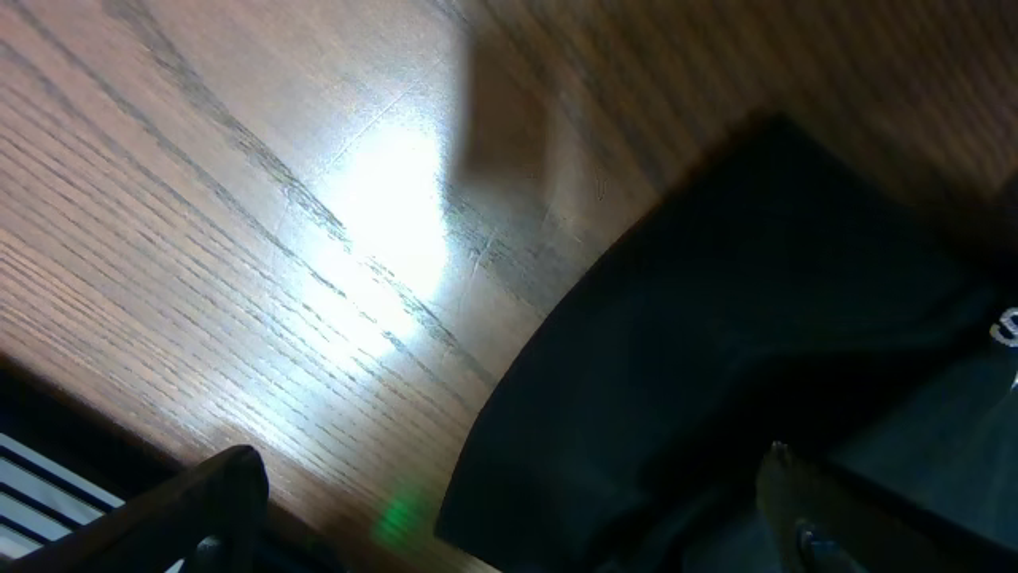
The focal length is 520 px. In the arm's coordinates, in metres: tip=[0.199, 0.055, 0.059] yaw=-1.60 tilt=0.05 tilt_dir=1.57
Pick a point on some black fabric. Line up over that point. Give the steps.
Black fabric: at (748, 319)
Going straight down, the gripper lands at: (522, 291)
Offset right in the picture ≈ 0.069 m
Offset up in the picture ≈ -0.006 m
Picture right, in the arm's axes = (cos(yaw), sin(yaw)) = (cos(-1.60), sin(-1.60)) = (-0.029, -1.000)
Picture up, in the arm's axes = (-sin(yaw), cos(yaw)) = (1.000, -0.029)
Move = offset right × picture right + offset up × picture up = 0.069 × (-0.029, -1.000) + (-0.006) × (1.000, -0.029) = (-0.008, -0.069) m
Goal = tip + move = (0.199, 0.055) + (-0.008, -0.069) = (0.191, -0.014) m
Length of the move = √((-0.008)² + (-0.069)²) = 0.069 m
Lined up to begin with (within 0.02 m)? 0.069 ≥ 0.02, so no
